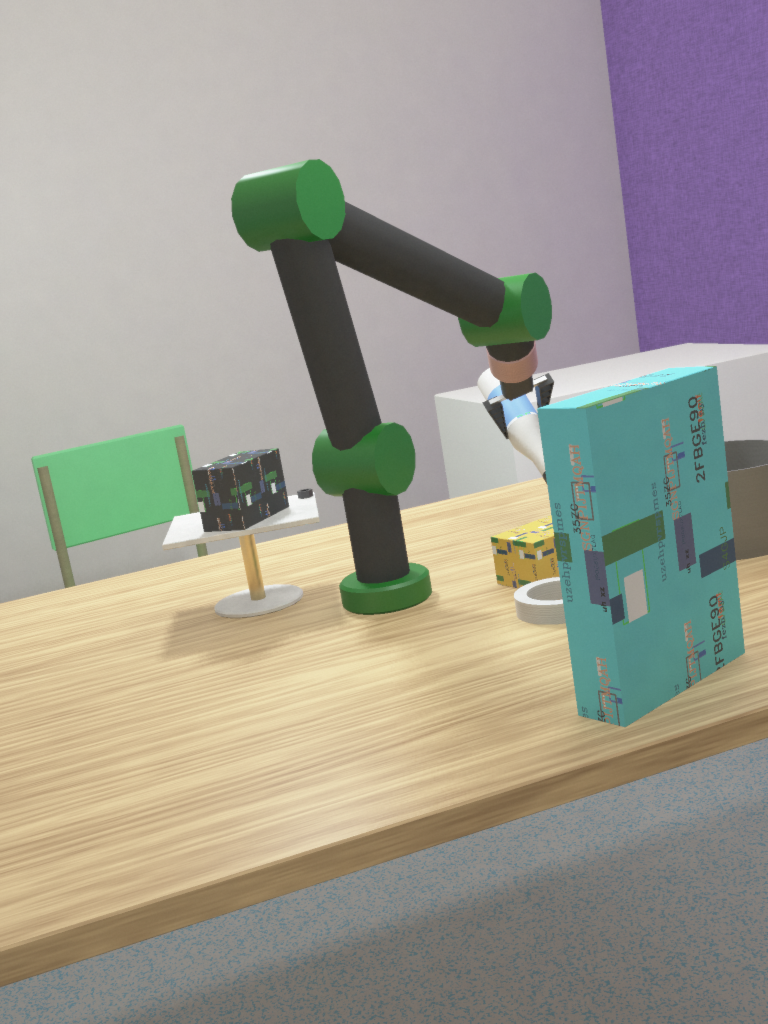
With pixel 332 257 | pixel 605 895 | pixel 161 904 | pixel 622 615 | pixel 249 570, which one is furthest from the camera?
pixel 605 895

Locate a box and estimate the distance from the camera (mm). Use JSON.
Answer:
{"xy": [643, 539], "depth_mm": 980}

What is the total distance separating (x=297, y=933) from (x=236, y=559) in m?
0.763

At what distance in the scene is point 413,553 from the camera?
1.686 meters

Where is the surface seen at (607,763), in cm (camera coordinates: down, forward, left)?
(21.1, 93.1, -18.7)

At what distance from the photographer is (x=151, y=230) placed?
3786 millimetres

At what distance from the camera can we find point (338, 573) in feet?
5.395

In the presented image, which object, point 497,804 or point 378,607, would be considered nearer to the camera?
point 497,804

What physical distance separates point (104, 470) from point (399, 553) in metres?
1.767

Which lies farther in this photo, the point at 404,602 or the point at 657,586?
the point at 404,602

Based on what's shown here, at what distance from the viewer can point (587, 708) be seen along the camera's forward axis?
1.008m

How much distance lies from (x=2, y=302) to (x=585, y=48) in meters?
2.568

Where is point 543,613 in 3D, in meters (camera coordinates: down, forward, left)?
(0.116, 1.274, -0.183)

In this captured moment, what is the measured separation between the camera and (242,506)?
4.721ft

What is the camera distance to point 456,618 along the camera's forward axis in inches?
53.18

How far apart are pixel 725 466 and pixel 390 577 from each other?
1.655 ft

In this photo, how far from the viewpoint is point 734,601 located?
108.0 cm

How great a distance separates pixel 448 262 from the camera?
4.700ft
